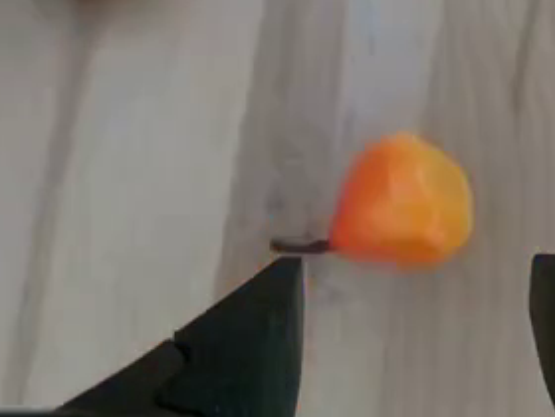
Give me the range from the camera to the small orange-red fruit @ 399,205. Answer in centimeters. about 14.6 cm
For my depth test, please say which of point 494,169 and point 213,332 is the farther object. point 494,169
How far is point 506,302 to the small orange-red fruit @ 399,205, in centimeters? about 4.6 cm
So how far away from us is point 506,302 in this picture, in centimeters? about 16.6 cm
